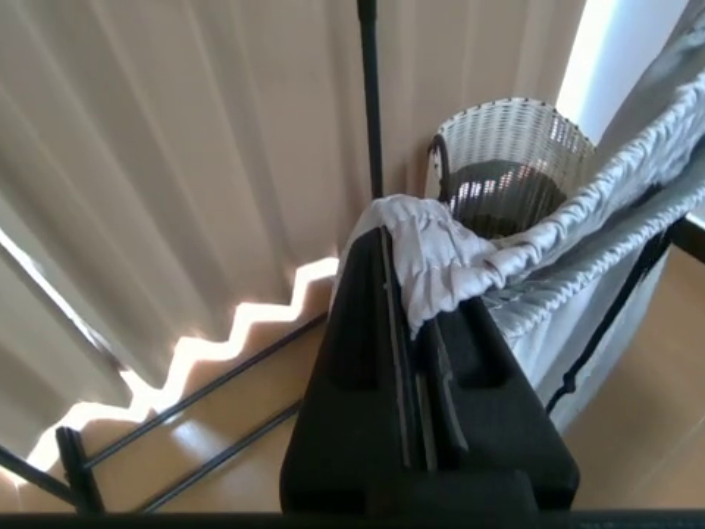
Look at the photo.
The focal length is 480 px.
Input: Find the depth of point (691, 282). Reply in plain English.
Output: About 1.187 meters.
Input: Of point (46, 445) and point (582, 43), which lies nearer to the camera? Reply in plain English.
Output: Point (46, 445) is nearer the lens.
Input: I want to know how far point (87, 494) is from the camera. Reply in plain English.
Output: About 0.975 meters from the camera.
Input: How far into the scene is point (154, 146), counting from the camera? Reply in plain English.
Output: Roughly 0.786 meters.
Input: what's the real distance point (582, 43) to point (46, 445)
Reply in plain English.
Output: Estimated: 1.664 meters.
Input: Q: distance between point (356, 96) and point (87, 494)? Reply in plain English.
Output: 0.969 meters
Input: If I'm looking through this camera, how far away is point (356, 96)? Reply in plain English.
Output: 0.965 meters from the camera.
